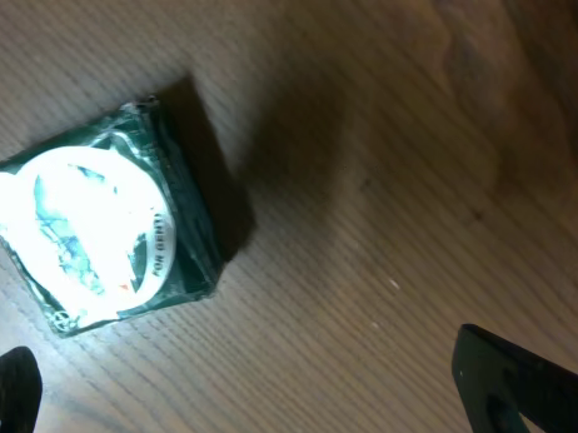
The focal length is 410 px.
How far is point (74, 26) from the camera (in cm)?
12.9
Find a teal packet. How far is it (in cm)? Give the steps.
Location: (94, 208)
Endpoints: (60, 135), (139, 313)
Size in pixels = √((139 - 60)² + (313 - 135)²) = 195 px
Real size ≈ 5.7 cm
Distance = focal length × real size / size in pixels = 410 × 5.7 / 195 = 12.0 cm
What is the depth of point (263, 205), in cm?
14.0
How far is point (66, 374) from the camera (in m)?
0.175
